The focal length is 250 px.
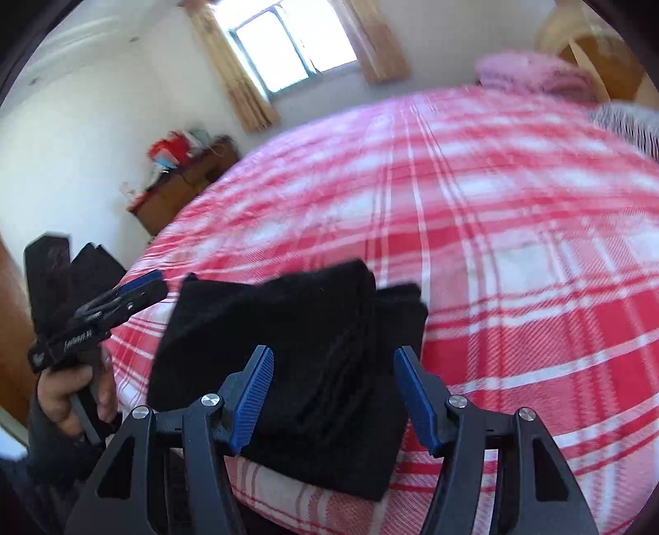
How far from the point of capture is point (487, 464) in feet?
0.27

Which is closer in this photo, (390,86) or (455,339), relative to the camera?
(455,339)

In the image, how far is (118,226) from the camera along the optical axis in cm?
162.6

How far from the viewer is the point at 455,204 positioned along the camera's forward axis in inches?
9.74

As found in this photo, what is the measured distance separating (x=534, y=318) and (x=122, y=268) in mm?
2352

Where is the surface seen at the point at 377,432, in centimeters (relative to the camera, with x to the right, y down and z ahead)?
(2.5, 8.4, 12.2)

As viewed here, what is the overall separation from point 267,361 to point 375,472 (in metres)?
0.09

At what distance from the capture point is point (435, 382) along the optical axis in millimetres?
83

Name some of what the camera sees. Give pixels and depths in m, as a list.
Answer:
- wooden dresser (181,189): 1.748 m
- bed (515,231): 0.174 m

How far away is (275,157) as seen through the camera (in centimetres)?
84.9

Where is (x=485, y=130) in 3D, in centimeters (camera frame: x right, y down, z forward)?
(32.1, -32.0, 38.4)

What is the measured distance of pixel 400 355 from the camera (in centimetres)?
10.3

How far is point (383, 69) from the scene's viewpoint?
4.631 ft

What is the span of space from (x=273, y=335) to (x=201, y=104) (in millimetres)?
2990

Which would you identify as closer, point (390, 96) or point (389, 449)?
point (389, 449)

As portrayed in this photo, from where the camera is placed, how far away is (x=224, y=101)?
1.93 metres

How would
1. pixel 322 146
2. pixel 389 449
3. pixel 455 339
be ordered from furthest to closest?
pixel 322 146 > pixel 455 339 > pixel 389 449

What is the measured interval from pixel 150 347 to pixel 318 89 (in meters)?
2.35
